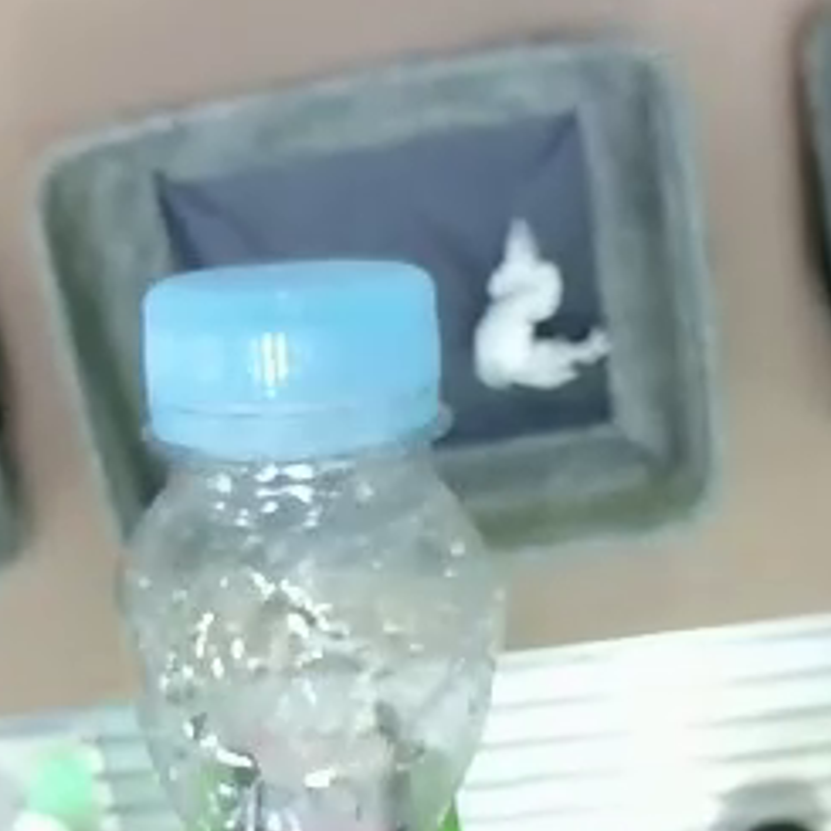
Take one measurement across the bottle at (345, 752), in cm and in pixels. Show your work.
Physical span ~ 3.1 cm
Edges: (164, 779), (479, 733)
Span in pixels = sqrt((479 - 164)**2 + (779 - 733)**2) = 318 px
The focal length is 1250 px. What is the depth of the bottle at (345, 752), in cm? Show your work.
Distance = focal length * physical span / span in pixels = 1250 * 3.1 / 318 = 12.2 cm
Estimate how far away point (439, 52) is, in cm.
55.4
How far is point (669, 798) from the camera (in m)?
0.845
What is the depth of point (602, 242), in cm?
57.0
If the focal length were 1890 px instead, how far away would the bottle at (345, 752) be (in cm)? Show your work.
Distance = focal length * physical span / span in pixels = 1890 * 3.1 / 318 = 18.4 cm
